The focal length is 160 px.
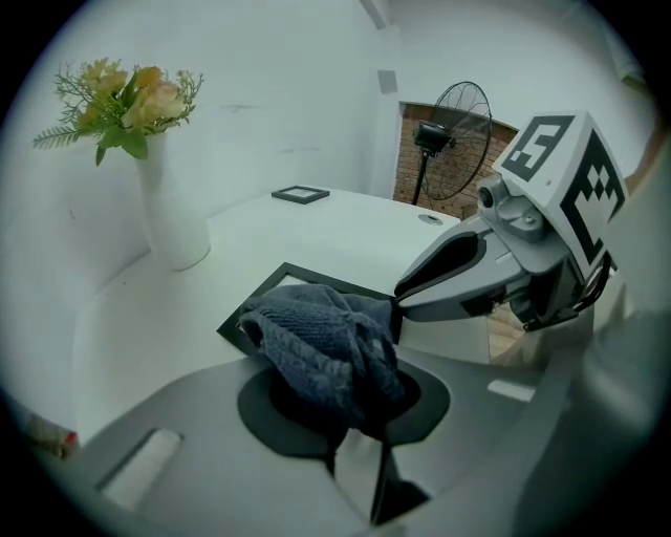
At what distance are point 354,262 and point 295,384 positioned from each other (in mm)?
175

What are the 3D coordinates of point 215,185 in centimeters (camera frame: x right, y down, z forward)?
(-32.4, -21.6, 33.5)

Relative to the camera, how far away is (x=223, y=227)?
304 millimetres

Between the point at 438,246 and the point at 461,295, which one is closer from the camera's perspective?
the point at 461,295

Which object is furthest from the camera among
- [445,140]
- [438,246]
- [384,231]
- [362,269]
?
[445,140]

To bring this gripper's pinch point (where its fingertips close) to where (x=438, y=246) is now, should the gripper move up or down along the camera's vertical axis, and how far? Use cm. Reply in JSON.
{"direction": "up", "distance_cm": 7.2}

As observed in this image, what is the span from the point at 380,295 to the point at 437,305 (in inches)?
2.67

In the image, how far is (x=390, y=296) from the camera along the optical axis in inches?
6.45

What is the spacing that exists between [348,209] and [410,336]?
0.33 m

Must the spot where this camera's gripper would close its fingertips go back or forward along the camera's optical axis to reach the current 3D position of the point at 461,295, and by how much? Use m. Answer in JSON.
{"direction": "back", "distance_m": 0.023}

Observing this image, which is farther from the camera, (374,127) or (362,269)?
(374,127)

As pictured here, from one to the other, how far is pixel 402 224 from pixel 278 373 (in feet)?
1.11

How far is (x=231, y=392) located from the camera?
4.7 cm

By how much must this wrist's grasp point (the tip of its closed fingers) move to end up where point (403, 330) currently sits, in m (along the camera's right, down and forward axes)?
(0.055, 0.009, 0.028)

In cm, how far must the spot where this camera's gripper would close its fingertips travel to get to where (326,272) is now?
10.9

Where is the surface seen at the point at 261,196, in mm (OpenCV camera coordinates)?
(-247, -228, 468)

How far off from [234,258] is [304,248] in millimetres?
113

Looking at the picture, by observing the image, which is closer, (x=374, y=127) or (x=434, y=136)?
(x=434, y=136)

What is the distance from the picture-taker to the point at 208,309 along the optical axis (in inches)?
5.98

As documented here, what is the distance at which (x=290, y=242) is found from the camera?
259 mm

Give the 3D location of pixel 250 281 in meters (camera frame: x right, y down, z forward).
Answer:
(-0.112, 0.021, 0.189)

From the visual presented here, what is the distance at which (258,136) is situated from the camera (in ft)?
1.25

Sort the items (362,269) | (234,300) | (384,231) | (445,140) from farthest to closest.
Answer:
1. (445,140)
2. (384,231)
3. (362,269)
4. (234,300)

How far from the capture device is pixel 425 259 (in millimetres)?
148

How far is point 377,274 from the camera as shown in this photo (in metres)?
0.21

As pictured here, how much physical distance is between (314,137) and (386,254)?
2.185 ft

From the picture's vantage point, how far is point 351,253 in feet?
0.78
